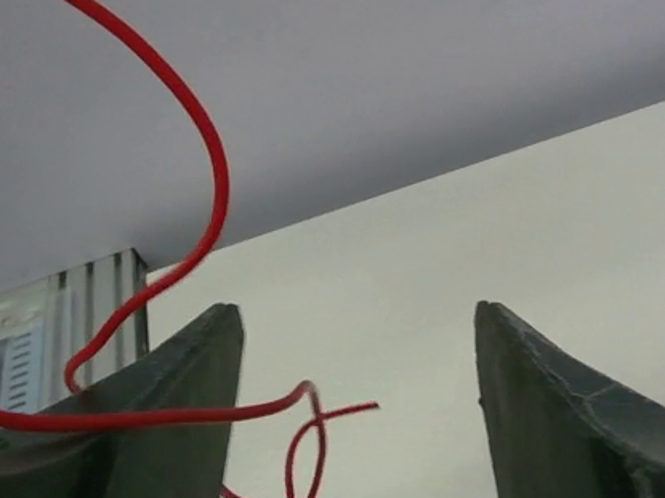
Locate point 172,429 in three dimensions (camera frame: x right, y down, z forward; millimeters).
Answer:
(-22, 25, 97)

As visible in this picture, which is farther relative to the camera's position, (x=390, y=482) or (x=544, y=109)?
(x=544, y=109)

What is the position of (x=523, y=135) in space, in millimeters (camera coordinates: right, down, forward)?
(200, -119, 712)

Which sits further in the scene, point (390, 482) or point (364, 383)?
point (364, 383)

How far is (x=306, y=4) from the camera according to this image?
557mm

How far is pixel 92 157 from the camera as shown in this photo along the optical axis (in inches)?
24.57

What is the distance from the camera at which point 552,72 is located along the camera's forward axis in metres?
0.66

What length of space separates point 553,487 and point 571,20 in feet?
2.02

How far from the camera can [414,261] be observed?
0.61 m

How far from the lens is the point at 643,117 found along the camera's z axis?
25.59 inches

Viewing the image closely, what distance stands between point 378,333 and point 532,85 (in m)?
0.29

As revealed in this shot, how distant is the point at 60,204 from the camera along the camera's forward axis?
2.148ft

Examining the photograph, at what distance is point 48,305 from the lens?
27.14 inches

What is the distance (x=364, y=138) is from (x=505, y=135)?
0.15m

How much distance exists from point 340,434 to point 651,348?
0.798ft

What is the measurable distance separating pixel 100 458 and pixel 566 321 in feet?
1.68

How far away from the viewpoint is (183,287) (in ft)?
2.18

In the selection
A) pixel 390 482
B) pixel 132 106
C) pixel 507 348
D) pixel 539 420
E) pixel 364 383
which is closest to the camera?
pixel 539 420

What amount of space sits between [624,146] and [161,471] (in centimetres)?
62.9

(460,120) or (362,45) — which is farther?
(460,120)

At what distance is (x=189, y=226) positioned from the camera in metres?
0.71

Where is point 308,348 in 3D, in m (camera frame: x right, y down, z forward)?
(-0.019, 0.083, 0.586)

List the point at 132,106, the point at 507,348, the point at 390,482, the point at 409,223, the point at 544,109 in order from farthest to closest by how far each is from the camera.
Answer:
the point at 544,109 > the point at 409,223 > the point at 132,106 > the point at 390,482 > the point at 507,348
